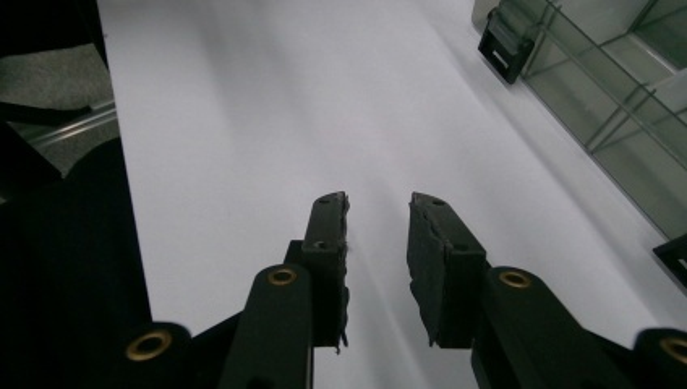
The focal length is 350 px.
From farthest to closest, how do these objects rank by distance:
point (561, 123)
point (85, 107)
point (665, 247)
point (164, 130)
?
point (85, 107)
point (164, 130)
point (561, 123)
point (665, 247)

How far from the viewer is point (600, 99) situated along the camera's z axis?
134 millimetres

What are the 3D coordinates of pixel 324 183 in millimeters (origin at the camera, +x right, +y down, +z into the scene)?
(-9, -5, 167)

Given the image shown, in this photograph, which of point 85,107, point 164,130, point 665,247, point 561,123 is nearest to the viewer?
point 665,247

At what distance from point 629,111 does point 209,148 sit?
0.183 meters

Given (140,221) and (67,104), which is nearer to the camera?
(140,221)

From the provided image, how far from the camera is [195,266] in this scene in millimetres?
159

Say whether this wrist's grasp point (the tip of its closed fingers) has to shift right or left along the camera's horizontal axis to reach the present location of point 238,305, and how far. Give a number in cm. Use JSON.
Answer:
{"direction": "left", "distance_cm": 5.3}

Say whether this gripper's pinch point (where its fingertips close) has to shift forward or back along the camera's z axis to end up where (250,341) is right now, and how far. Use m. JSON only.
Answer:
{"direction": "back", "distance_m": 0.060}

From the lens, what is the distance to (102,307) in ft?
0.750

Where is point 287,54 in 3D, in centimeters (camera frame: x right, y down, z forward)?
(-3.2, -8.2, 20.6)

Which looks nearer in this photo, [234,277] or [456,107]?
[234,277]

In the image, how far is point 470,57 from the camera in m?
0.187

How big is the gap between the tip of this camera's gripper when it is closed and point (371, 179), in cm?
5.5

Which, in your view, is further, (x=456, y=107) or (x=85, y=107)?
(x=85, y=107)

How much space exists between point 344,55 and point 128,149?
13.0 cm

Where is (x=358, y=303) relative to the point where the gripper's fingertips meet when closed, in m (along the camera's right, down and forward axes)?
(-0.002, 0.038, 0.030)

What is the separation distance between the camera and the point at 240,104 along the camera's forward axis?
0.195m

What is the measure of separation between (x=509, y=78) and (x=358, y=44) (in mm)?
84

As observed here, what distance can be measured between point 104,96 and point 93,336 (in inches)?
52.36

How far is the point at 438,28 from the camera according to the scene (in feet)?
0.650

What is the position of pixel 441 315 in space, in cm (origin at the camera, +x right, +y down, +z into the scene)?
(2.1, 2.6, 7.4)

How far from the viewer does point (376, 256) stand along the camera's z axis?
5.89 inches

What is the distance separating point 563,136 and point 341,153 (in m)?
0.103

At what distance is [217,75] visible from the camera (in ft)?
0.677

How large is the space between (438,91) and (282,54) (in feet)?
0.305

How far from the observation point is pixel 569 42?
0.444ft
